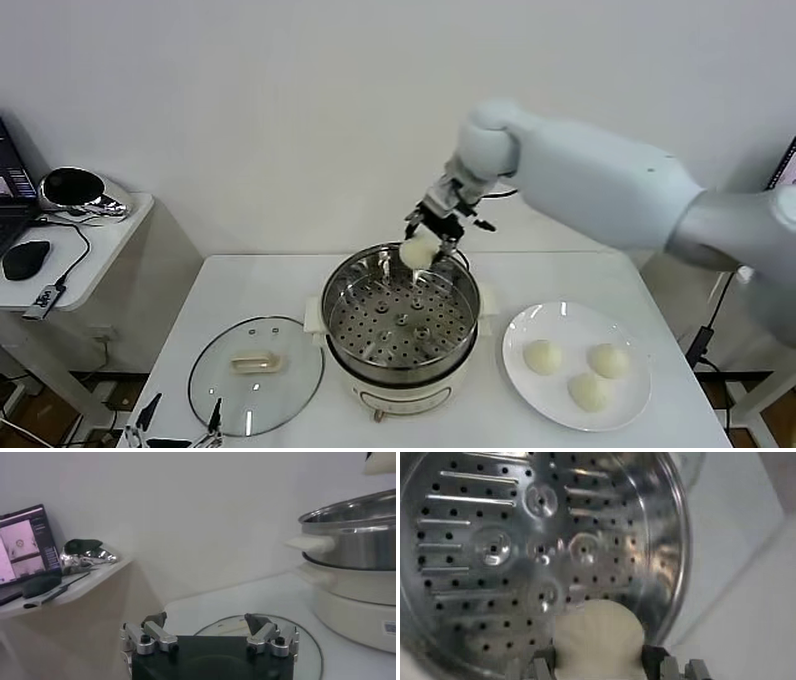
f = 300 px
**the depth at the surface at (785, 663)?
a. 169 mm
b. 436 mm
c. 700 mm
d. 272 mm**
b. 436 mm

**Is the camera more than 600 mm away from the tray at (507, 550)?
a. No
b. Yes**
a. No

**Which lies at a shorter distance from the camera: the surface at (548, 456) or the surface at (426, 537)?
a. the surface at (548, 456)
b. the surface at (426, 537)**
b. the surface at (426, 537)

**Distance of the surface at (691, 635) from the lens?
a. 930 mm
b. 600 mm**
b. 600 mm

